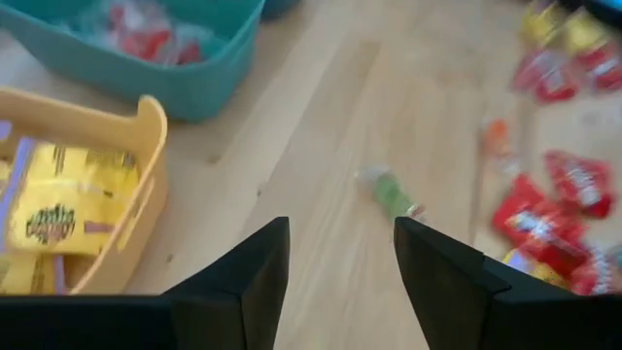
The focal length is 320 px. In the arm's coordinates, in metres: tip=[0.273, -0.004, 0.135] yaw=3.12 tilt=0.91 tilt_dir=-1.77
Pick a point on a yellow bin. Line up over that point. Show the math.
Yellow bin: pixel (46, 118)
Spot straight below the gripper: (285, 303)
Error right in the image ~ -0.186 m
Error up in the image ~ 0.114 m
Image right, in the arm's axes = (cos(yaw), sin(yaw)) = (cos(3.12), sin(3.12)) = (-1.000, 0.022)
Image up, in the arm's axes = (-sin(yaw), cos(yaw)) = (-0.022, -1.000)
Move = error right * image right + error up * image up = -0.186 * (-1.000, 0.022) + 0.114 * (-0.022, -1.000) = (0.183, -0.118) m
New position = tip + move = (0.273, -0.004) + (0.183, -0.118) = (0.456, -0.122) m
Length of the move = sqrt(0.183**2 + (-0.118)**2) = 0.218 m
Lined up already (within 0.02 m)? 0.218 >= 0.02, so no
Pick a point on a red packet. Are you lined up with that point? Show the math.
Red packet: pixel (579, 174)
Spot straight below the gripper: (285, 303)
Error right in the image ~ 0.311 m
Error up in the image ~ 0.138 m
Image right, in the arm's axes = (cos(yaw), sin(yaw)) = (cos(3.12), sin(3.12)) = (-1.000, 0.022)
Image up, in the arm's axes = (-sin(yaw), cos(yaw)) = (-0.022, -1.000)
Move = error right * image right + error up * image up = 0.311 * (-1.000, 0.022) + 0.138 * (-0.022, -1.000) = (-0.314, -0.131) m
New position = tip + move = (0.273, -0.004) + (-0.314, -0.131) = (-0.041, -0.135) m
Length of the move = sqrt((-0.314)**2 + (-0.131)**2) = 0.340 m
Lined up (within 0.02 m)? 0.340 >= 0.02, so no
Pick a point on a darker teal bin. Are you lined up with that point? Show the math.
Darker teal bin: pixel (192, 88)
Spot straight below the gripper: (285, 303)
Error right in the image ~ -0.086 m
Error up in the image ~ 0.142 m
Image right, in the arm's axes = (cos(yaw), sin(yaw)) = (cos(3.12), sin(3.12)) = (-1.000, 0.022)
Image up, in the arm's axes = (-sin(yaw), cos(yaw)) = (-0.022, -1.000)
Move = error right * image right + error up * image up = -0.086 * (-1.000, 0.022) + 0.142 * (-0.022, -1.000) = (0.083, -0.144) m
New position = tip + move = (0.273, -0.004) + (0.083, -0.144) = (0.356, -0.148) m
Length of the move = sqrt(0.083**2 + (-0.144)**2) = 0.166 m
Lined up (within 0.02 m)? 0.166 >= 0.02, so no
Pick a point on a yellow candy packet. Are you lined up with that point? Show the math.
Yellow candy packet: pixel (72, 183)
Spot straight below the gripper: (285, 303)
Error right in the image ~ -0.151 m
Error up in the image ~ 0.064 m
Image right, in the arm's axes = (cos(yaw), sin(yaw)) = (cos(3.12), sin(3.12)) = (-1.000, 0.022)
Image up, in the arm's axes = (-sin(yaw), cos(yaw)) = (-0.022, -1.000)
Move = error right * image right + error up * image up = -0.151 * (-1.000, 0.022) + 0.064 * (-0.022, -1.000) = (0.150, -0.067) m
New position = tip + move = (0.273, -0.004) + (0.150, -0.067) = (0.423, -0.071) m
Length of the move = sqrt(0.150**2 + (-0.067)**2) = 0.164 m
Lined up (within 0.02 m)? 0.164 >= 0.02, so no
